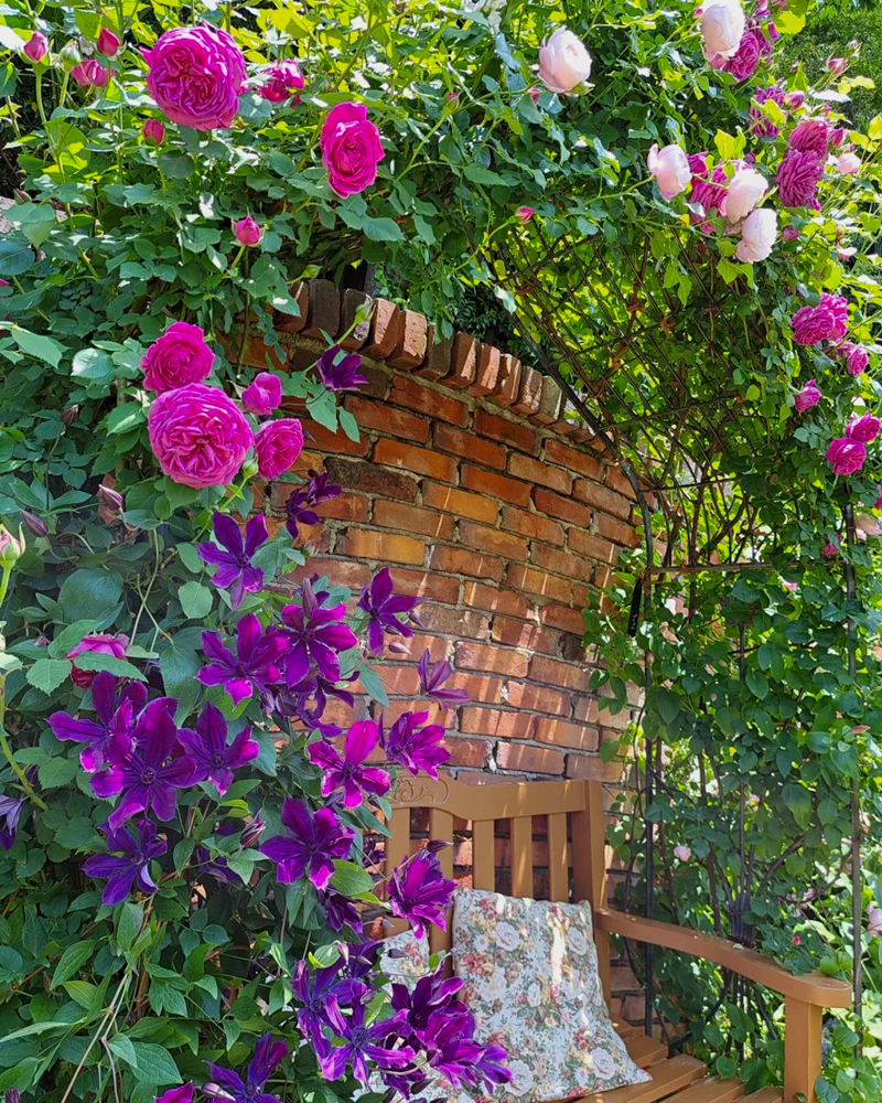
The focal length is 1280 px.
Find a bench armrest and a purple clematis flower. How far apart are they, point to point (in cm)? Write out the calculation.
Bench armrest: pixel (729, 959), depth ~ 230.2 cm
Purple clematis flower: pixel (146, 767), depth ~ 127.1 cm
Offset in the image plane ~ 96.2 cm
Depth offset = 230.2 - 127.1 = 103.1 cm
Distance = sqrt(offset in the image plane**2 + depth offset**2) = sqrt(96.2**2 + 103.1**2) = 141.0 cm
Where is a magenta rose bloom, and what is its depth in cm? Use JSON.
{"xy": [196, 76], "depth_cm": 136.2}
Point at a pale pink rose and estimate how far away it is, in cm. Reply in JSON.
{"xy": [563, 62], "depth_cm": 151.8}
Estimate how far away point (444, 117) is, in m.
1.531
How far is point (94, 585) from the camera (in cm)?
138.6
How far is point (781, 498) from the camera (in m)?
2.392
